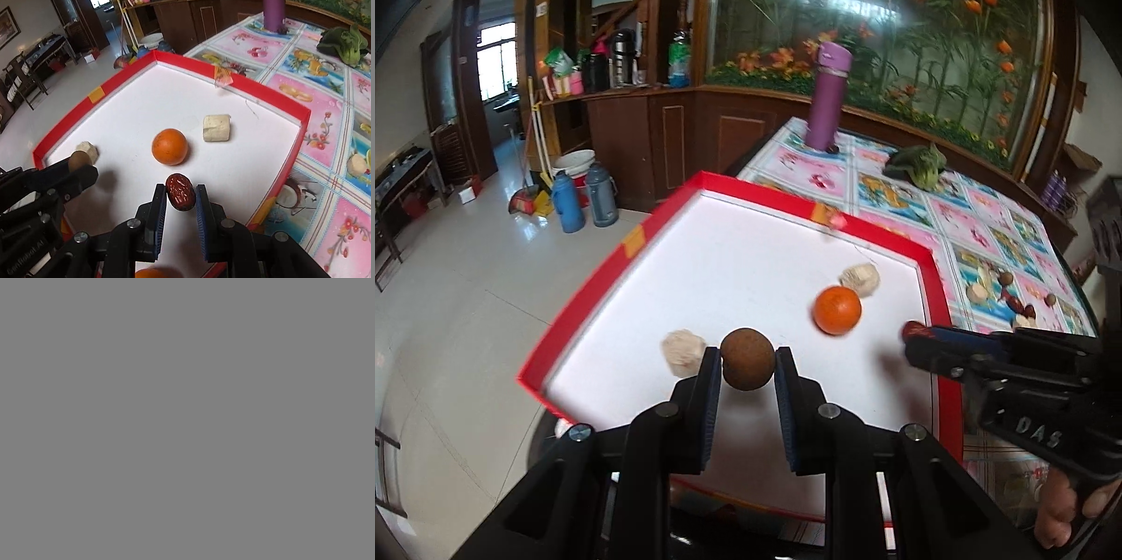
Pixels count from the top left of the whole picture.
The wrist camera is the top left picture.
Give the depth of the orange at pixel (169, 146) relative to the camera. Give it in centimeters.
14.7
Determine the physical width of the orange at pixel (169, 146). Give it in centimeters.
3.3
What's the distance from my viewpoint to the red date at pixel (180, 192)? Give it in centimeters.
11.3
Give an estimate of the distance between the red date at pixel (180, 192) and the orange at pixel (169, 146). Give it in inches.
1.8
